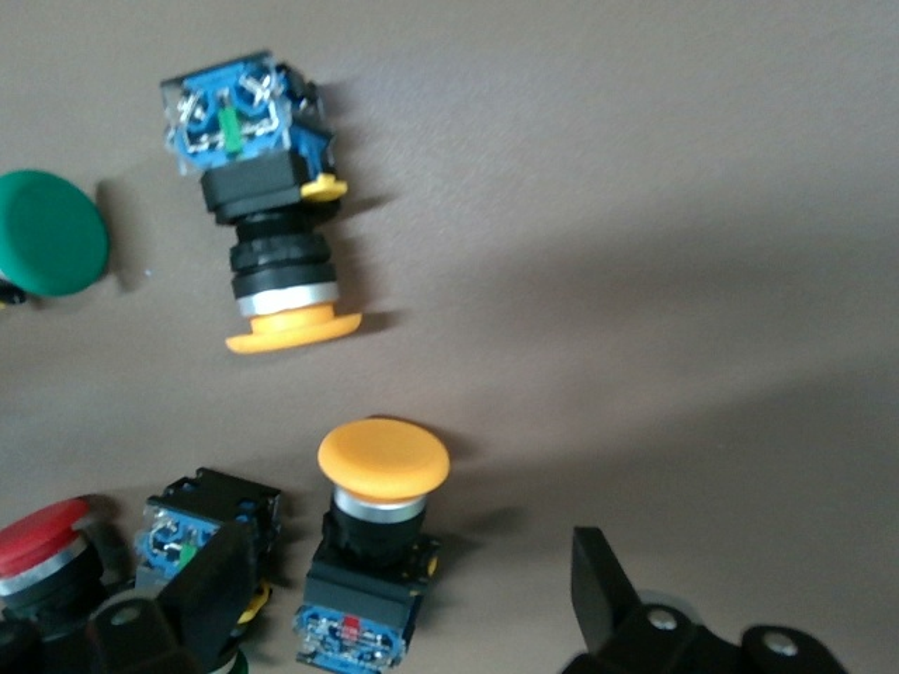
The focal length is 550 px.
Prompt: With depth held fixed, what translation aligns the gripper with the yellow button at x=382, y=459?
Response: Slide 0.9cm left and 2.6cm up.

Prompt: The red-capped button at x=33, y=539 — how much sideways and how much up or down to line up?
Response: Shift 13.1cm left and 1.0cm down.

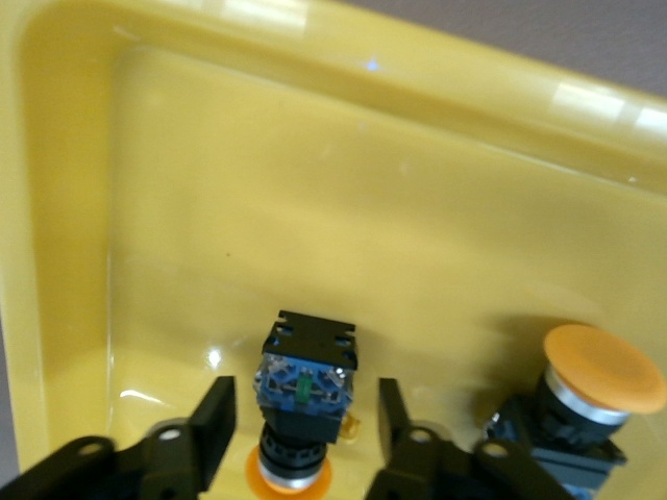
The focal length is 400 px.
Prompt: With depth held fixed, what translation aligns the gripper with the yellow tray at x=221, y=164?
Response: Slide 3.1cm left and 9.3cm up.

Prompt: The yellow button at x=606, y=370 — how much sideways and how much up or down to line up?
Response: Shift 10.5cm right and 2.1cm up.

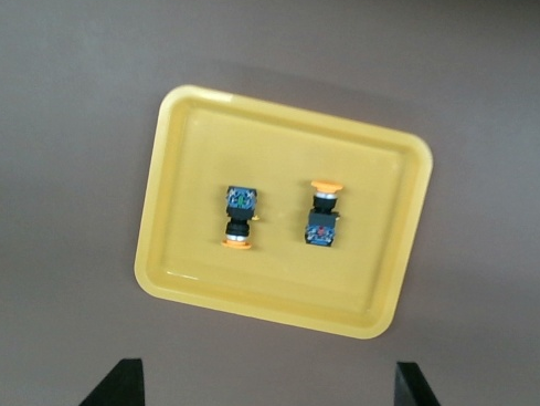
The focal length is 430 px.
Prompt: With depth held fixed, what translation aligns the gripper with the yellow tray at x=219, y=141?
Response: Slide 9.0cm left and 10.9cm up.

